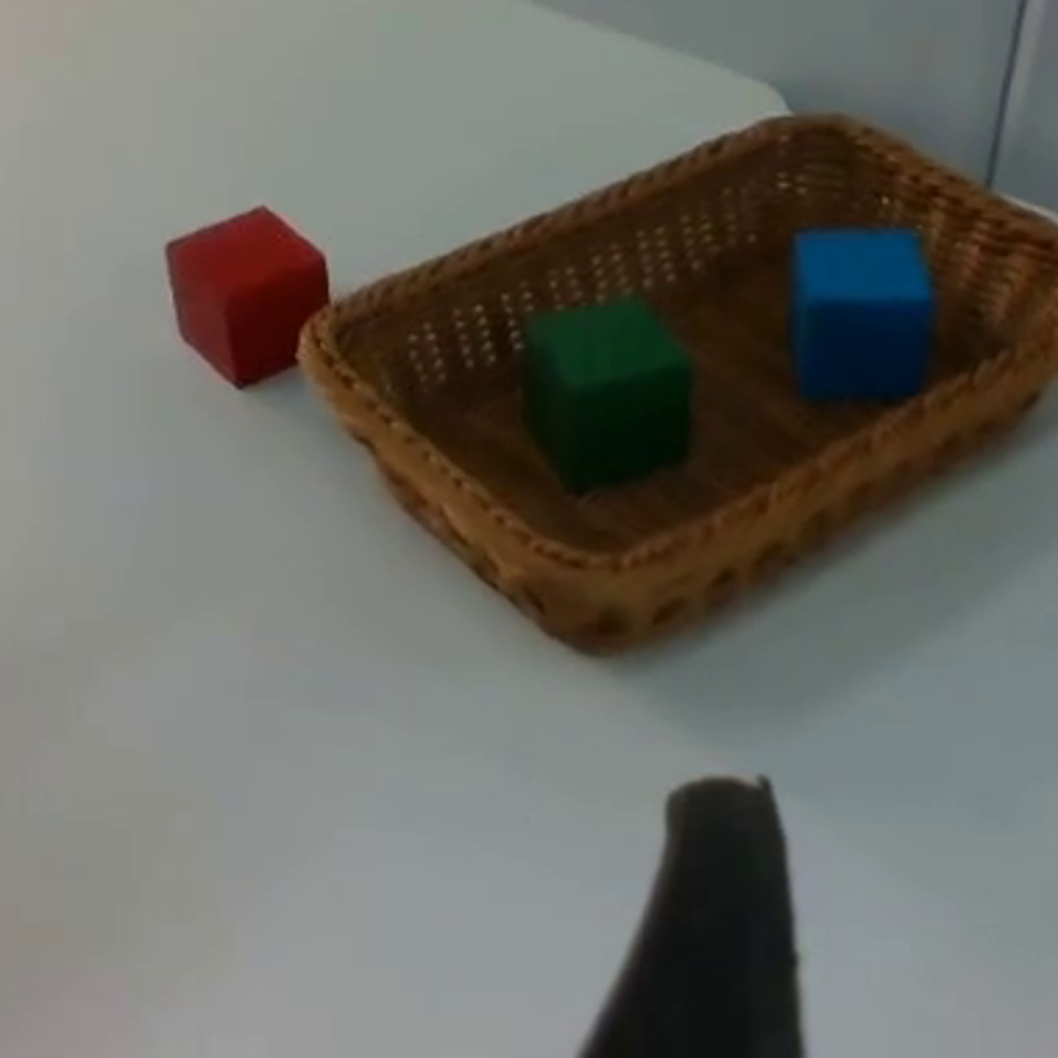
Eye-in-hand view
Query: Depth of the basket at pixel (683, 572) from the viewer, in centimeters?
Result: Looks like 54.2 centimeters.
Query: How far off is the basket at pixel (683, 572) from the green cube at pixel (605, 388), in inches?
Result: I get 3.9 inches.
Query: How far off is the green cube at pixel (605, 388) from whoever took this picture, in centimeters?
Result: Its depth is about 61.5 centimeters.
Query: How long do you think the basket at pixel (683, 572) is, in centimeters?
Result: 28.1 centimeters, roughly.
